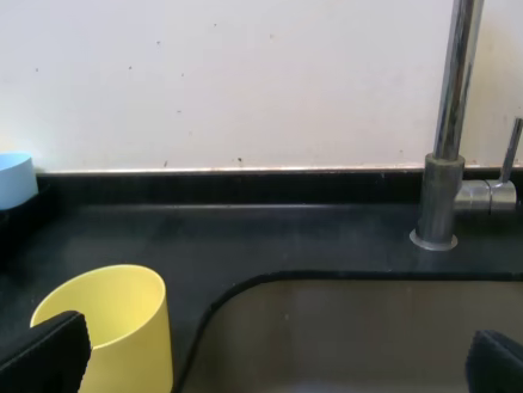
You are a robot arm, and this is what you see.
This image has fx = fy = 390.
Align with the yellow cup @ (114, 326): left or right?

left

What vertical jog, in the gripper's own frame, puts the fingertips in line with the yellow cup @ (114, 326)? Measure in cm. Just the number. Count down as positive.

13.0

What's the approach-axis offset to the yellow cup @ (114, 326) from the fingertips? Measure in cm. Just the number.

12.9

